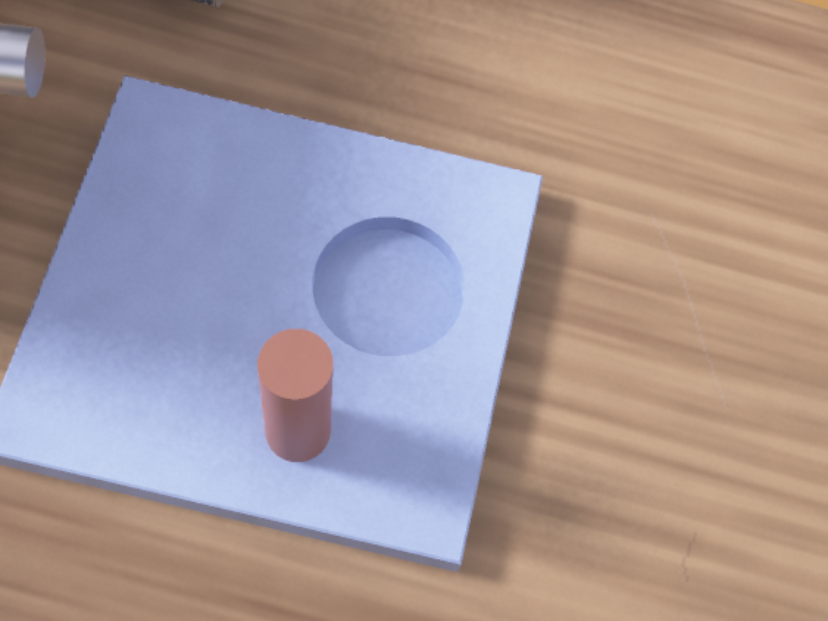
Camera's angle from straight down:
23°
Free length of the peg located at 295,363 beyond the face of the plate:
0.04 metres
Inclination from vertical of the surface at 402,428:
90°
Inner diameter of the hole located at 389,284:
0.03 metres
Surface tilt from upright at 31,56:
2°
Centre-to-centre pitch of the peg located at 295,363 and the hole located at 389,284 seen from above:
0.04 metres
